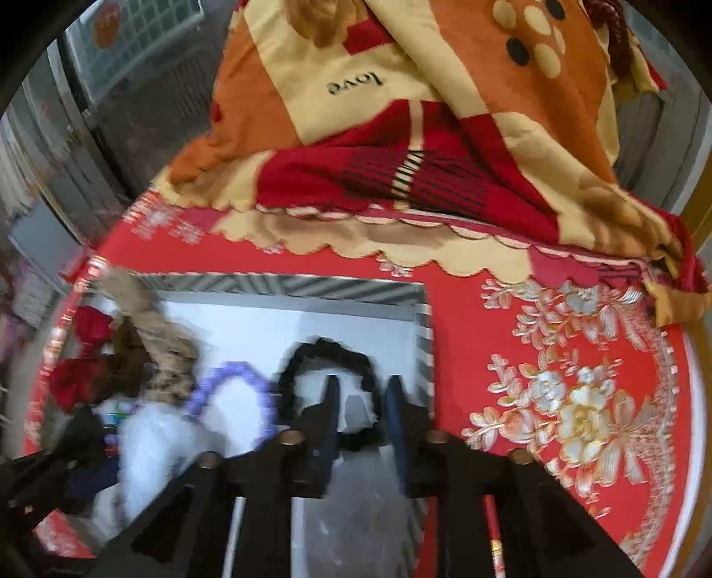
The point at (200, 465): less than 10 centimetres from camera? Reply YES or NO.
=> YES.
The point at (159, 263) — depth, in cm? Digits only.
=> 22.7
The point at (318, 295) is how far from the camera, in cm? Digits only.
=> 15.6
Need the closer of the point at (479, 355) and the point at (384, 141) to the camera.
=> point at (479, 355)
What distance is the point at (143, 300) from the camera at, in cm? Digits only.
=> 15.9
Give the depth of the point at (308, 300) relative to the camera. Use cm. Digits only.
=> 16.2
